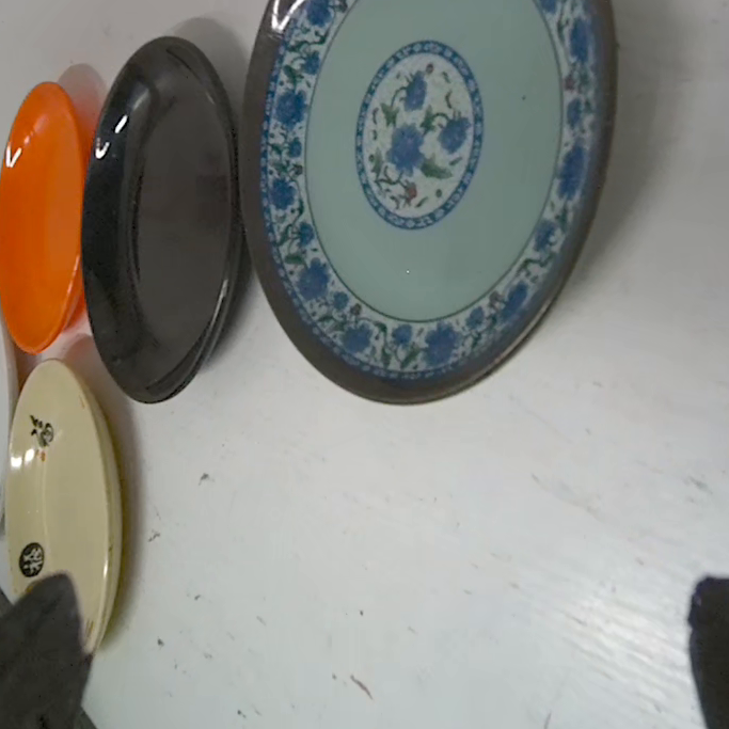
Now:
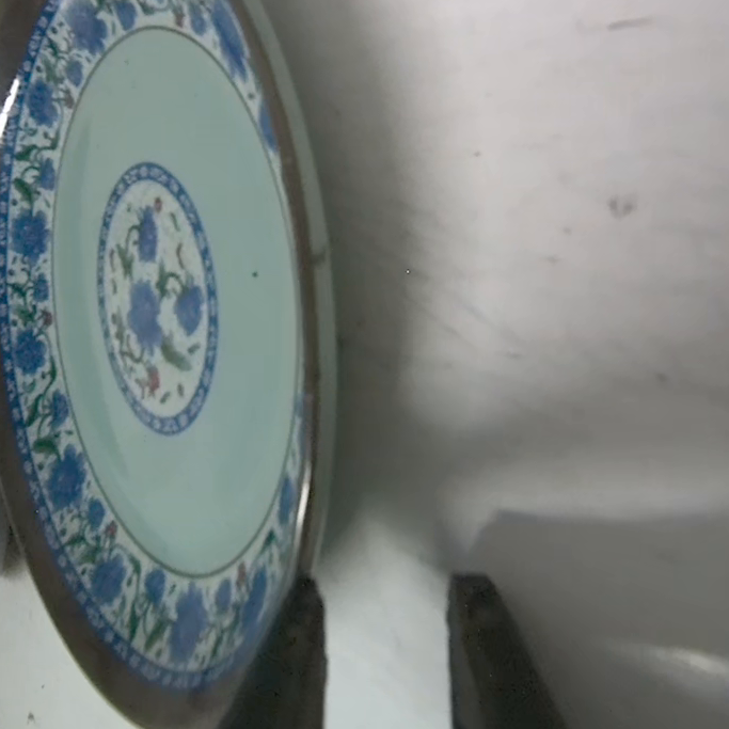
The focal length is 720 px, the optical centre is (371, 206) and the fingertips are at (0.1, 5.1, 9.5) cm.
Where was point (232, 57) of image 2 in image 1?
out of view
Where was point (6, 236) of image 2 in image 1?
[271, 108]
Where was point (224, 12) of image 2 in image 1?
out of view
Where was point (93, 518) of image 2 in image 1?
[338, 304]
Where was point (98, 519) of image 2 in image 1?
[343, 304]
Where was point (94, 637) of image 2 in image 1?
[351, 370]
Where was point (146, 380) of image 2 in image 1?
[402, 194]
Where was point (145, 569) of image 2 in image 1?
[391, 327]
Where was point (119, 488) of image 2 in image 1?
[364, 280]
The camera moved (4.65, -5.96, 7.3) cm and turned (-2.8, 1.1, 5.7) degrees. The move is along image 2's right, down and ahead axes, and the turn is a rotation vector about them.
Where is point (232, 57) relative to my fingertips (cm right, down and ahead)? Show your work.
Same point in image 1: out of view, so can't triangulate
Estimated depth ≈ 11.5 cm
Right of the camera ≈ -2.2 cm
Down from the camera ≈ -2.2 cm
From the fingertips = (right, down, depth) - fingertips = (-2.2, -2.2, 11.5) - (0.1, 5.1, 9.5) = (-2.3, -7.3, 2.0) cm
Between the fingers? no
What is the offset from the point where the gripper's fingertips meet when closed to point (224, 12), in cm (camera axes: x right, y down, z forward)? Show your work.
Same point in image 1: out of view, so can't triangulate
Estimated depth ≈ 10.9 cm
Right of the camera ≈ -2.2 cm
Down from the camera ≈ -2.7 cm
From the fingertips = (right, down, depth) - fingertips = (-2.2, -2.7, 10.9) - (0.1, 5.1, 9.5) = (-2.3, -7.8, 1.4) cm
Between the fingers? no
